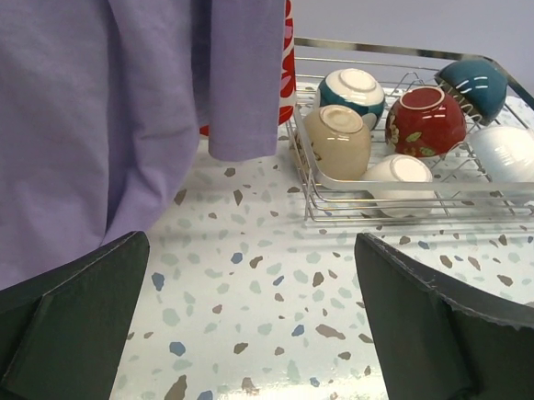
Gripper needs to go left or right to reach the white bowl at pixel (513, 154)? Right.
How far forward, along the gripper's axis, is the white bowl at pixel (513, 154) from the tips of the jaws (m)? Approx. 0.243 metres.
